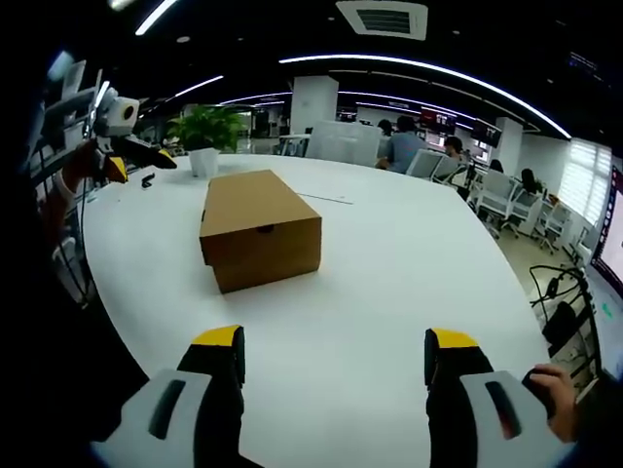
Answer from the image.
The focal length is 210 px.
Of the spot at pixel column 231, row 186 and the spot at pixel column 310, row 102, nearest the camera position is the spot at pixel column 231, row 186.
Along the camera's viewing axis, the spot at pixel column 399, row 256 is 36.4 centimeters out.
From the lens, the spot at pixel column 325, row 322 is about 23.9 centimeters away.
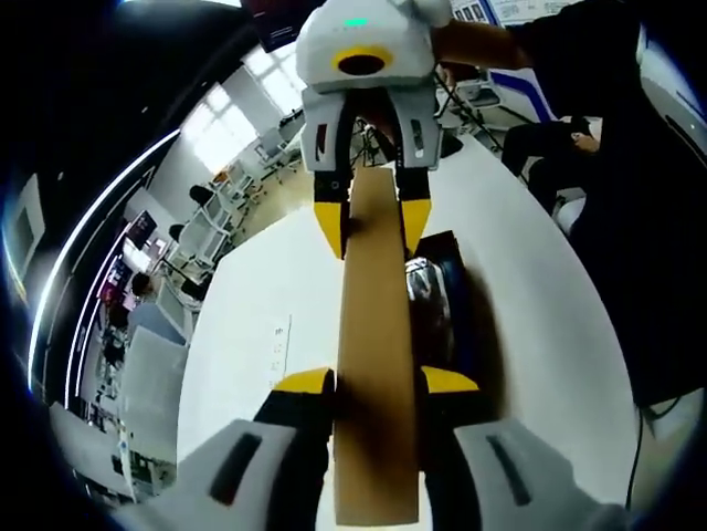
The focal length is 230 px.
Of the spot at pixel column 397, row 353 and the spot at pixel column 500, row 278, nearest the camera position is the spot at pixel column 397, row 353.
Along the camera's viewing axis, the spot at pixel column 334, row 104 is 12.9 centimeters out.
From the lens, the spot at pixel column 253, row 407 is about 38.5 centimeters away.
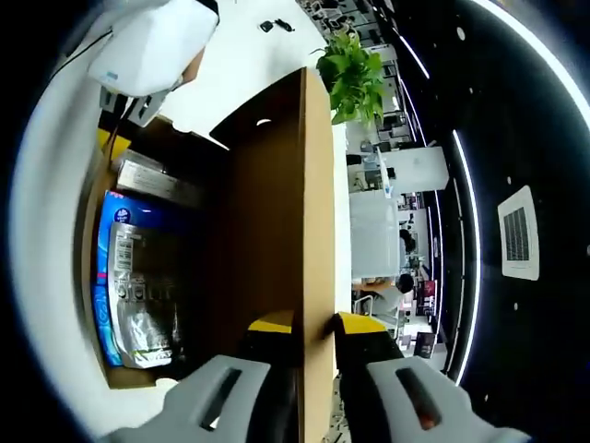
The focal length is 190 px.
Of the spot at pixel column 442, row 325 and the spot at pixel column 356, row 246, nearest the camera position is the spot at pixel column 356, row 246.
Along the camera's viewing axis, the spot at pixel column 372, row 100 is 49.4 centimeters out.
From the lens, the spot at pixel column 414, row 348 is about 253.7 centimeters away.
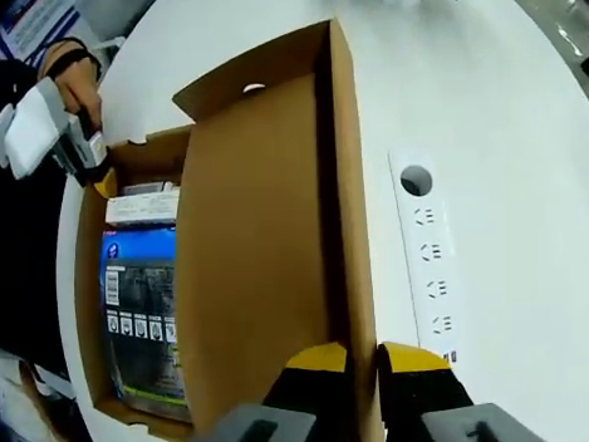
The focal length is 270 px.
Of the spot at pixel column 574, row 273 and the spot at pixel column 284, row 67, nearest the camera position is the spot at pixel column 284, row 67.
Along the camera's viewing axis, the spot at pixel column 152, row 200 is 25.2 centimeters out.
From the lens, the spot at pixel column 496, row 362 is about 21.2 centimeters away.
